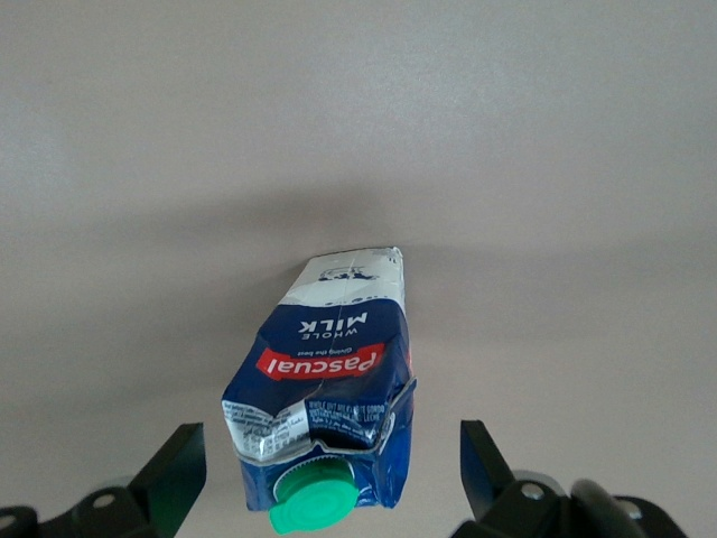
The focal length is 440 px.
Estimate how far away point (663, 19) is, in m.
0.30
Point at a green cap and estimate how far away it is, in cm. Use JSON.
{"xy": [317, 493], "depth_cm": 16.5}
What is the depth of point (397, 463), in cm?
19.1
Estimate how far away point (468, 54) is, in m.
0.31
